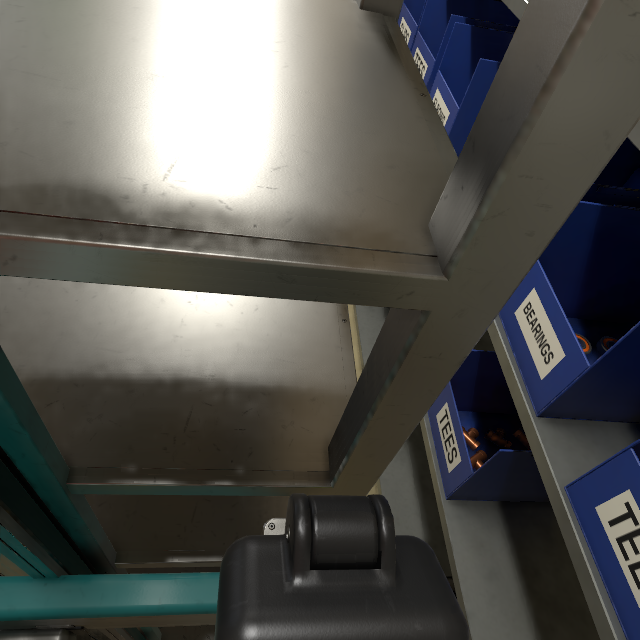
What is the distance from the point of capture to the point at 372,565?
0.762 feet

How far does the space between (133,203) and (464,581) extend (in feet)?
3.457

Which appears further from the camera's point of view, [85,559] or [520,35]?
[85,559]

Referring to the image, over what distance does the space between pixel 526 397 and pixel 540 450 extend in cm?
9.4

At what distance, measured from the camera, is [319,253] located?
0.681 feet

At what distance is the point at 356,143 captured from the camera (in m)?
0.275

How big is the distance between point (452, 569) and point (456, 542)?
5.5 cm

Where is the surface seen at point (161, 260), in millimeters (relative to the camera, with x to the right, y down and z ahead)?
(-66, -25, 195)

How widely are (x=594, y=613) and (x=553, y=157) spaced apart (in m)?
0.703

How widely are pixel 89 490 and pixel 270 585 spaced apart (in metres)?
0.234

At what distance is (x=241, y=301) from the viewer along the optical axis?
1.719 ft

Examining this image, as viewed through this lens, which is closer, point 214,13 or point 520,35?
point 520,35

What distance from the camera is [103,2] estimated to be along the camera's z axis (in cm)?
33.9

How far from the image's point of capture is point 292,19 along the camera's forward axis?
0.388 m

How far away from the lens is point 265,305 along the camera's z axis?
52.7cm

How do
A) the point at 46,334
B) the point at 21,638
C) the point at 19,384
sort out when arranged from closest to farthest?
1. the point at 19,384
2. the point at 46,334
3. the point at 21,638

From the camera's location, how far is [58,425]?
0.397m

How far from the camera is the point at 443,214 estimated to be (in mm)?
218

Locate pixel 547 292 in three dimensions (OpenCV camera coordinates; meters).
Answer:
(0.385, -0.047, 0.788)

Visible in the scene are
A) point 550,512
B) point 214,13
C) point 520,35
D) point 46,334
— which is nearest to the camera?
point 520,35

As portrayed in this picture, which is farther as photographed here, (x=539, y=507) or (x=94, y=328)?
(x=539, y=507)

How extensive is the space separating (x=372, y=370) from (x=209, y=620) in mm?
399

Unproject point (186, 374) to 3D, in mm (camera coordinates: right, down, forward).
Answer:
(-129, 53, 452)
